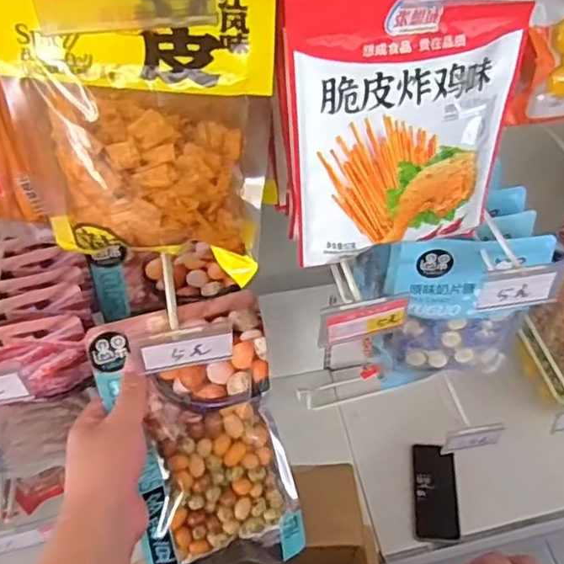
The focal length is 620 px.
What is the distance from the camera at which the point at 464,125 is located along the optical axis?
0.437m

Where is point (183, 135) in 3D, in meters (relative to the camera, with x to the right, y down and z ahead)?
(-0.064, -0.099, 0.418)

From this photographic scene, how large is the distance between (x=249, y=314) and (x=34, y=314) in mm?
191

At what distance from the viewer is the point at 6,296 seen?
1.943 feet

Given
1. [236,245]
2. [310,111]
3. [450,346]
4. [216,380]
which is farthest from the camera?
[450,346]

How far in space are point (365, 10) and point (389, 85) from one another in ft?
0.165

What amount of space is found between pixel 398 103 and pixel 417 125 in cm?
2.4

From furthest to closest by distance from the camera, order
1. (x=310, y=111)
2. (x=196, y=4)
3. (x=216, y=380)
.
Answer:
(x=216, y=380), (x=310, y=111), (x=196, y=4)

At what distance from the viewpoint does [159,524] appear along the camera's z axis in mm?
568

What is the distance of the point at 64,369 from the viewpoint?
59.4 cm

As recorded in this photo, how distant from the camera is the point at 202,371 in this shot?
0.569 m

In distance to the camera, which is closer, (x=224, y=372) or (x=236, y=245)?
(x=236, y=245)

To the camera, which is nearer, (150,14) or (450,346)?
(150,14)

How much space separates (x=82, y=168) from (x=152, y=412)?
0.229 meters

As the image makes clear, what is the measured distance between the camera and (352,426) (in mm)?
1131

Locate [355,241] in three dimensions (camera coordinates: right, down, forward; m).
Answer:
(0.059, -0.033, 0.480)

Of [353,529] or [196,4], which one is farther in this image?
[353,529]

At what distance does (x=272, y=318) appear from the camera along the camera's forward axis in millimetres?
1201

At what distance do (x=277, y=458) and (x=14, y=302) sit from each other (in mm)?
278

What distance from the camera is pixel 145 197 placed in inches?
17.32

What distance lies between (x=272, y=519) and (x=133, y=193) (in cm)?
34.0

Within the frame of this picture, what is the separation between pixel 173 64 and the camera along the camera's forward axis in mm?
385

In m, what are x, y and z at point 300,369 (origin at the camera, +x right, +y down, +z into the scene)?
(0.039, 0.164, 1.208)
